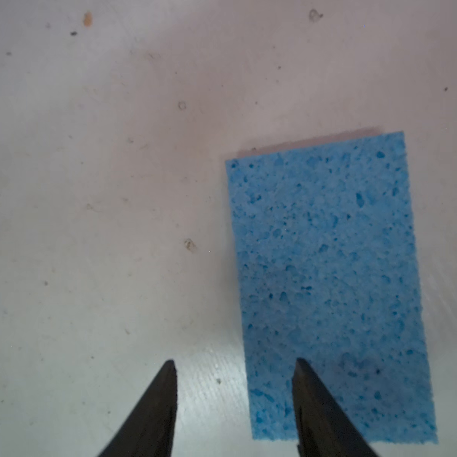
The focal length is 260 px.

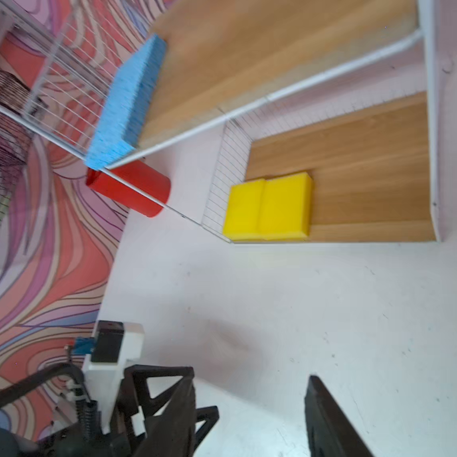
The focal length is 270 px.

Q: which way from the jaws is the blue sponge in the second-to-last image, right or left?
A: Right
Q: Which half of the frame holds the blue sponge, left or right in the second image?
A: Left
